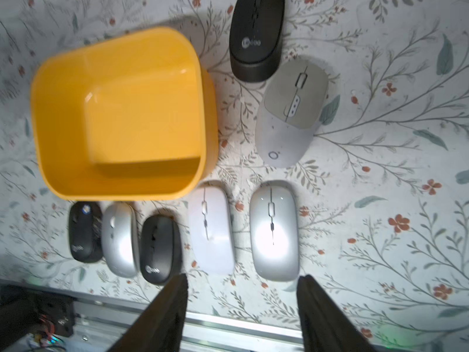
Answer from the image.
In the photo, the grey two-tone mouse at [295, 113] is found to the right of the gripper.
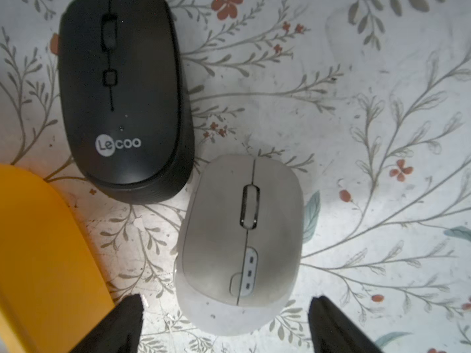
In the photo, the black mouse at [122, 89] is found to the left of the gripper.
